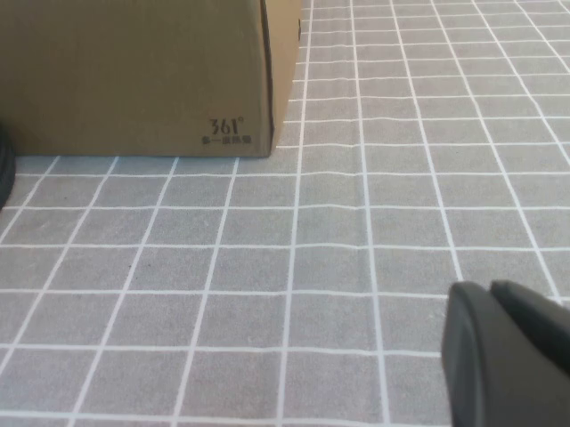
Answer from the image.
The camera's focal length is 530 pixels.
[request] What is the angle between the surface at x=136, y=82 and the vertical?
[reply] Roughly 4°.
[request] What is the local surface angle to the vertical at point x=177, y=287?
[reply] Roughly 90°.
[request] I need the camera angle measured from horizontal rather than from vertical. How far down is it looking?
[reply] Roughly 39°.
